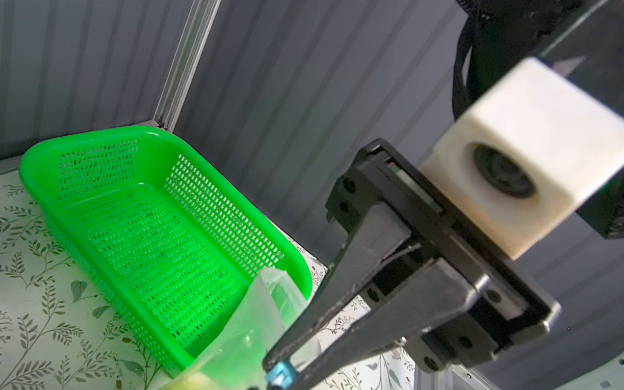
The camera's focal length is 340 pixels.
**Is the point at x=508, y=273 more distant from the camera than 8 centimeters? (Y/N)**
Y

**Estimate the distance between the camera and the point at x=212, y=215.**
around 56.9 centimeters

**Compute the depth difference, the point at x=323, y=36 minus the point at x=70, y=225.**
around 30.5 centimeters

**What's the z-distance of the point at x=166, y=82 from the camera?**
around 73.6 centimeters

